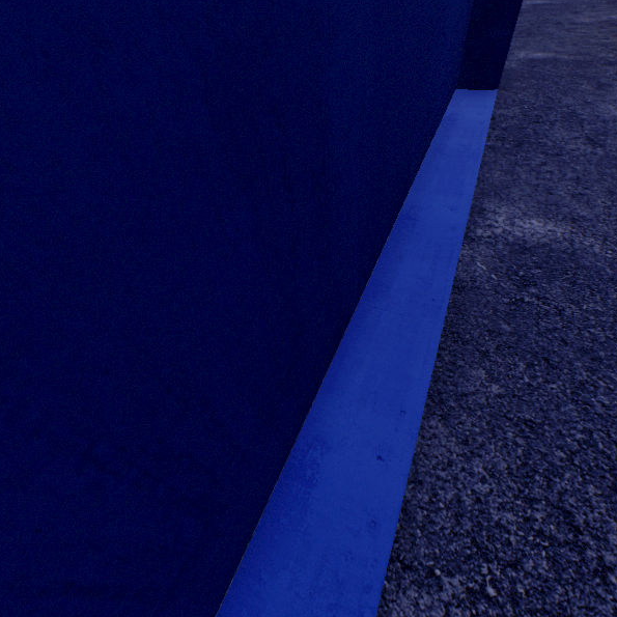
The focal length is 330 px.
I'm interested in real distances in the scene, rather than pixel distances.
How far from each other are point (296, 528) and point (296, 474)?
19 cm

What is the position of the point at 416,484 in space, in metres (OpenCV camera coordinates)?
(0.46, 0.74, 1.42)

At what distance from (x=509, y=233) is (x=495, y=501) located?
1.84 metres

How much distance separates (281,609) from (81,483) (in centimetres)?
104

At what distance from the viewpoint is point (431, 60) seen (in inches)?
90.1

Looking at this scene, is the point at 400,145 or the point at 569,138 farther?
the point at 569,138

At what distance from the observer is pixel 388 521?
130 centimetres

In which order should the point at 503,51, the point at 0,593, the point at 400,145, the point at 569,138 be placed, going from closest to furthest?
the point at 0,593, the point at 400,145, the point at 569,138, the point at 503,51

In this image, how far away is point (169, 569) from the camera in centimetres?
81

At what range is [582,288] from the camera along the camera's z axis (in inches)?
79.2

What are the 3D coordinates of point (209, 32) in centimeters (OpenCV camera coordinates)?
(-16, -43, 52)

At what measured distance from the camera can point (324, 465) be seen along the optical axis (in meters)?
1.46

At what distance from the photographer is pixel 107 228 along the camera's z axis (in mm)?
444

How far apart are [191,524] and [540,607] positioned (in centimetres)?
121

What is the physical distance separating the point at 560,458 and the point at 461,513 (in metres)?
0.50

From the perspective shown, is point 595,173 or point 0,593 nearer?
point 0,593

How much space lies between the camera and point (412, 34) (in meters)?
1.63

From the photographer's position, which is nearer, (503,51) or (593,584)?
(593,584)

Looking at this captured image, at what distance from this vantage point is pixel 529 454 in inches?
57.0

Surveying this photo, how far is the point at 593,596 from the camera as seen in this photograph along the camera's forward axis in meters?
1.14

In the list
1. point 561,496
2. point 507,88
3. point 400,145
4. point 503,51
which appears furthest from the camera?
point 507,88

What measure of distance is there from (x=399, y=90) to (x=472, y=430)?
5.61ft

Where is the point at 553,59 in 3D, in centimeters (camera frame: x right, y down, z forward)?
(365, -372, 490)
